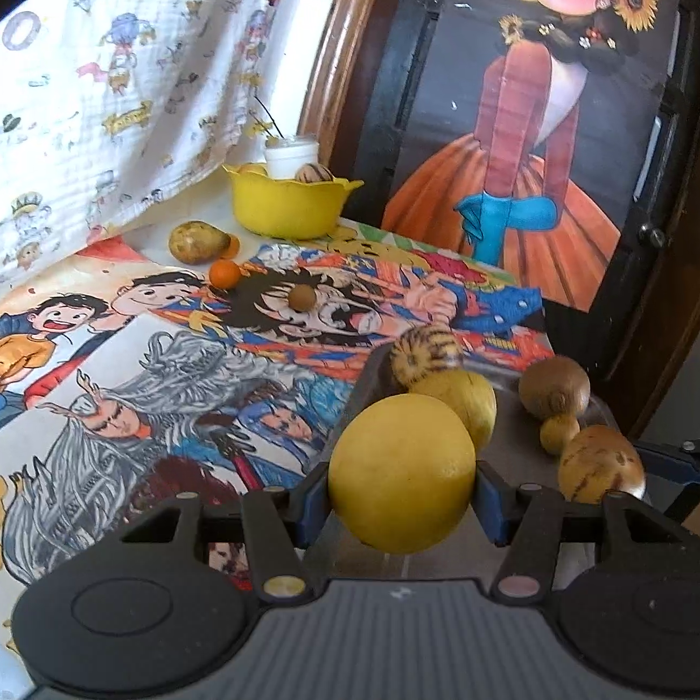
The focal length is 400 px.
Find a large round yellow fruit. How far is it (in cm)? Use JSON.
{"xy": [403, 465], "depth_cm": 11.7}
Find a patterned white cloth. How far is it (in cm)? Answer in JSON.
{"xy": [145, 120], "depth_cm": 28.2}
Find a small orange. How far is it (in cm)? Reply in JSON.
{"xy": [223, 273], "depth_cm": 35.7}
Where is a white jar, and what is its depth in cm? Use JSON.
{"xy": [289, 154], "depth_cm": 48.6}
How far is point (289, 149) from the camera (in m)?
0.483
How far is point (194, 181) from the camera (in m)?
0.442
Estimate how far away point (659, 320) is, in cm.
85.3
